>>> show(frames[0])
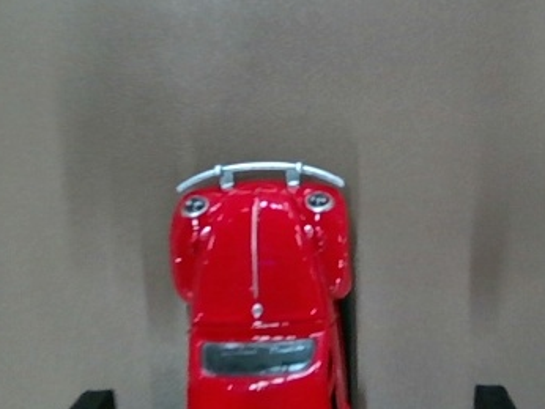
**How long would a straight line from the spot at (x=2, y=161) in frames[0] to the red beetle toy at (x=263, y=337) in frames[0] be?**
Measured point to point, the spot at (x=2, y=161) in frames[0] and the red beetle toy at (x=263, y=337) in frames[0] are 86 mm apart.

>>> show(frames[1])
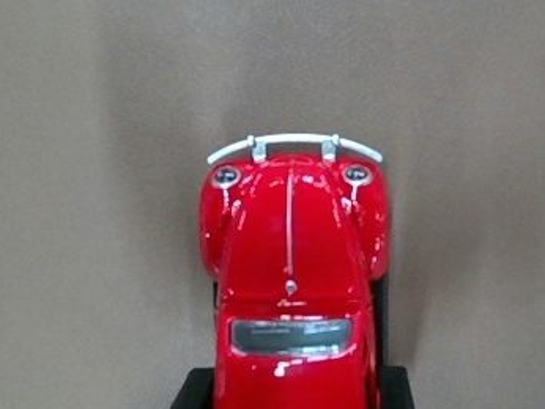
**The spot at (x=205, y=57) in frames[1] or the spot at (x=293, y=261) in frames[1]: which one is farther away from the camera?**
Of the spot at (x=205, y=57) in frames[1] and the spot at (x=293, y=261) in frames[1], the more distant from the viewpoint is the spot at (x=205, y=57) in frames[1].

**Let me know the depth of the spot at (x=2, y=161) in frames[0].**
The spot at (x=2, y=161) in frames[0] appears at a camera distance of 172 mm.

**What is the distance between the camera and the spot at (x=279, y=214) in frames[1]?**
Seen from the camera, the spot at (x=279, y=214) in frames[1] lies at a depth of 134 mm.

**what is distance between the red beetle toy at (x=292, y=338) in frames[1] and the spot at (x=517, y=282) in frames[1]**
The distance from the red beetle toy at (x=292, y=338) in frames[1] to the spot at (x=517, y=282) in frames[1] is 66 mm.

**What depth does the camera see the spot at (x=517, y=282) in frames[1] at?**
Along the camera's viewing axis, the spot at (x=517, y=282) in frames[1] is 158 mm out.

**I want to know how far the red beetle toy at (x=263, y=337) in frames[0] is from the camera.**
The camera depth at the red beetle toy at (x=263, y=337) in frames[0] is 147 mm.

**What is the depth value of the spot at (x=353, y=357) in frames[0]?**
The camera sees the spot at (x=353, y=357) in frames[0] at a depth of 175 mm.

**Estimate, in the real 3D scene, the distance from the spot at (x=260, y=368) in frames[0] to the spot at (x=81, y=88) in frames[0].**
Taking depth into account, the spot at (x=260, y=368) in frames[0] and the spot at (x=81, y=88) in frames[0] are 87 mm apart.

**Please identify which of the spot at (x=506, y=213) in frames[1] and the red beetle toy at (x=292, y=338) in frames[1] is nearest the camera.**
Of the two, the spot at (x=506, y=213) in frames[1] and the red beetle toy at (x=292, y=338) in frames[1], the one nearest the camera is the red beetle toy at (x=292, y=338) in frames[1].

